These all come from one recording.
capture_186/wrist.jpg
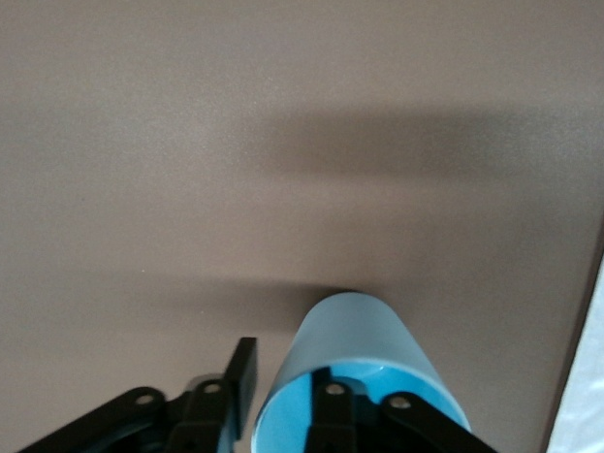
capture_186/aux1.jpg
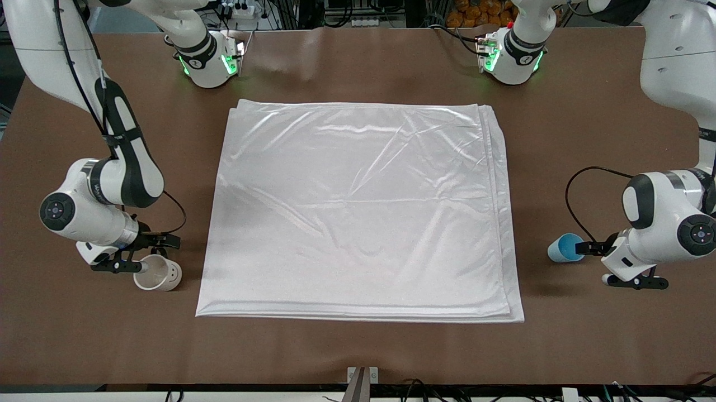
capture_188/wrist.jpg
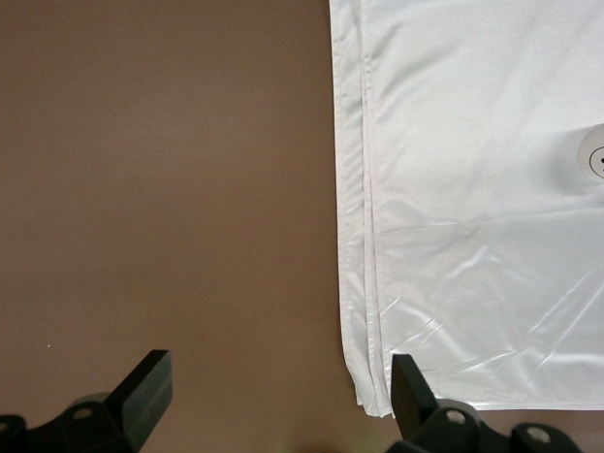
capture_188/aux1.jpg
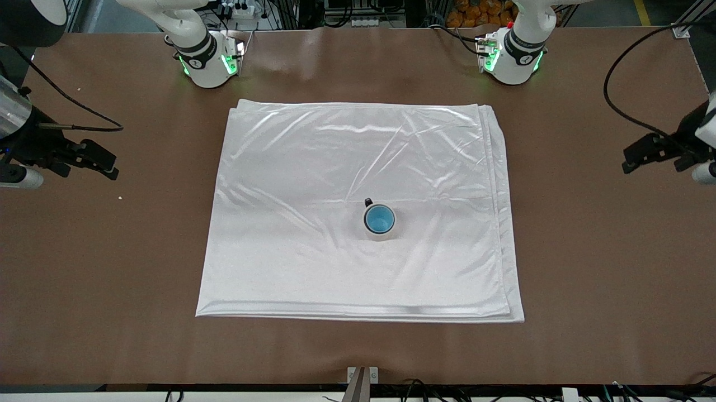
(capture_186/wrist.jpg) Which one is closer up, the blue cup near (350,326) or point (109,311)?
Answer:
The blue cup near (350,326)
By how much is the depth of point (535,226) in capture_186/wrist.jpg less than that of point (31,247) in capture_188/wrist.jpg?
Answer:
429 mm
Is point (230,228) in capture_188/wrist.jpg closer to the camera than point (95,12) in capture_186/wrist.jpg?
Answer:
Nope
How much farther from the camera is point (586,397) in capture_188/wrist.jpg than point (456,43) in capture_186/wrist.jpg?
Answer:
450 mm
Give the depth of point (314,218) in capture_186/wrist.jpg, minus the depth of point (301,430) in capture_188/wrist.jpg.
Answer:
-471 mm
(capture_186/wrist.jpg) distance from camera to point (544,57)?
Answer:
172 mm
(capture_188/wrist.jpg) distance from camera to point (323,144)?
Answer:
565 mm
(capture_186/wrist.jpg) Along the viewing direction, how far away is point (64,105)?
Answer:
188 mm
